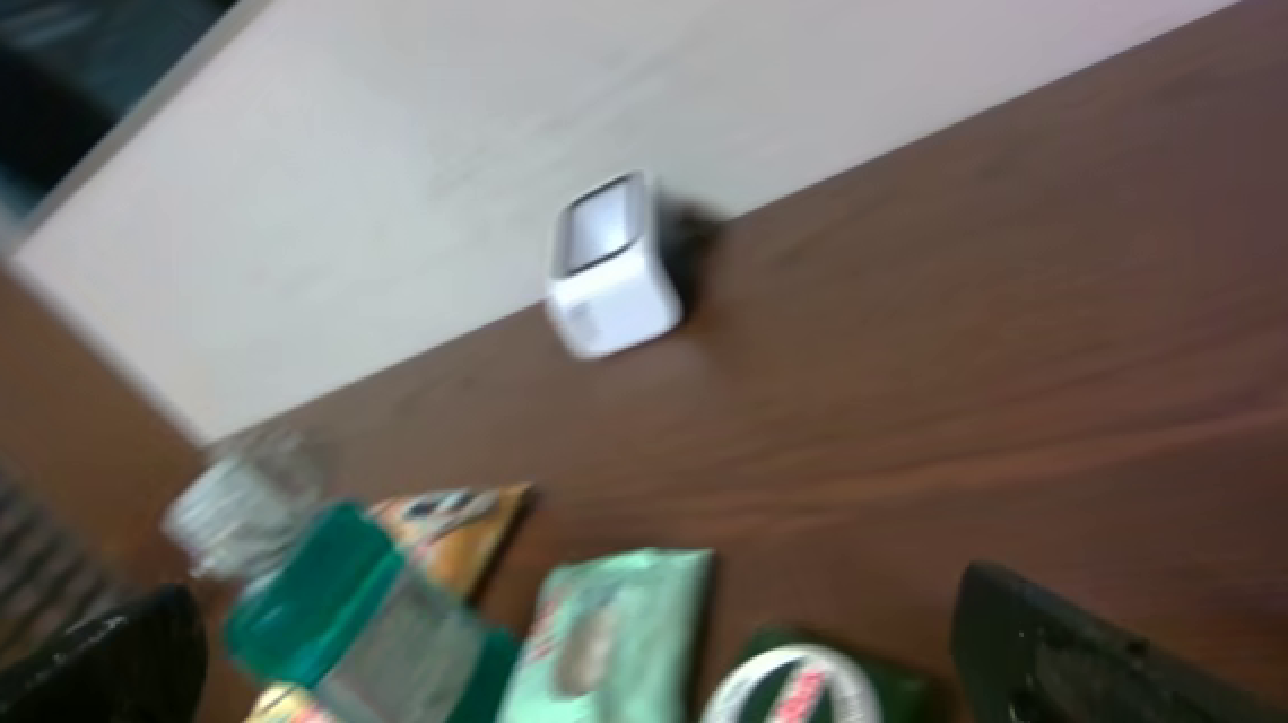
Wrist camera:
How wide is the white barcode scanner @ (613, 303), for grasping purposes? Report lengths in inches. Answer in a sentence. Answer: The real width of the white barcode scanner @ (613, 303) is roughly 3.4 in.
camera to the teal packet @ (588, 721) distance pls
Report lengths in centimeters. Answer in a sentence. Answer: The teal packet @ (588, 721) lies at roughly 26.3 cm from the camera.
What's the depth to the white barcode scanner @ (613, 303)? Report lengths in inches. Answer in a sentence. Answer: From where the picture was taken, the white barcode scanner @ (613, 303) is about 20.1 in away.
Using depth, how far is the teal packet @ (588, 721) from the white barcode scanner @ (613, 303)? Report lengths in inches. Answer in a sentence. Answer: Measured in 3D, the distance from the teal packet @ (588, 721) to the white barcode scanner @ (613, 303) is 12.0 in.
